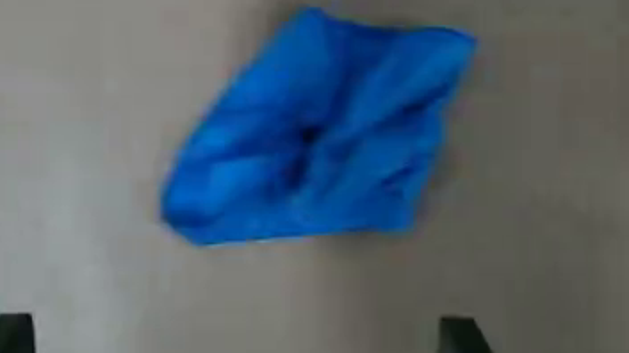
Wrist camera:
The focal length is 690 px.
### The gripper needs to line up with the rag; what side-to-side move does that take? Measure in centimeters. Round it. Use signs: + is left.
-3

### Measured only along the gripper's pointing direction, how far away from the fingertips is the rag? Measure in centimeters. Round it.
28

